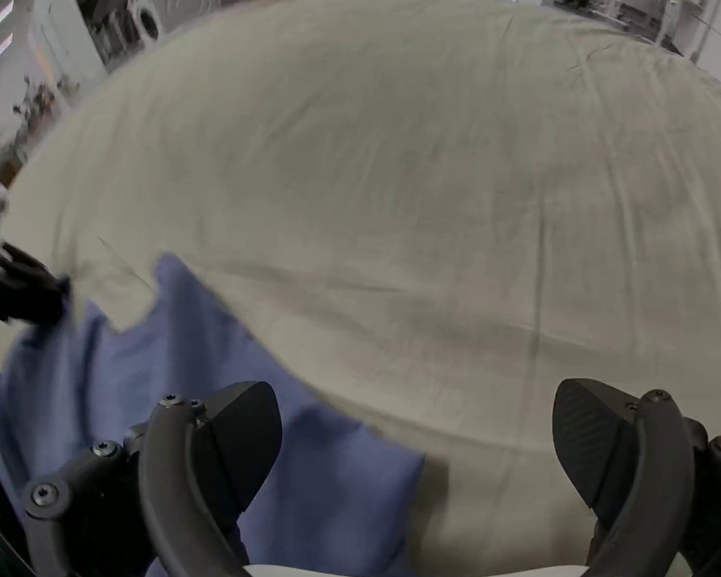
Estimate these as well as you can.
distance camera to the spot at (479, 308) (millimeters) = 124
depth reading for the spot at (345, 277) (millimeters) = 142
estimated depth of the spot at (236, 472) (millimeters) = 71
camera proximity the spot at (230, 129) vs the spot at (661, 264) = spot at (661, 264)
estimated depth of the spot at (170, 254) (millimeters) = 168
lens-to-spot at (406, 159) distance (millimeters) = 168
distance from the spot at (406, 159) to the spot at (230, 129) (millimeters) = 161
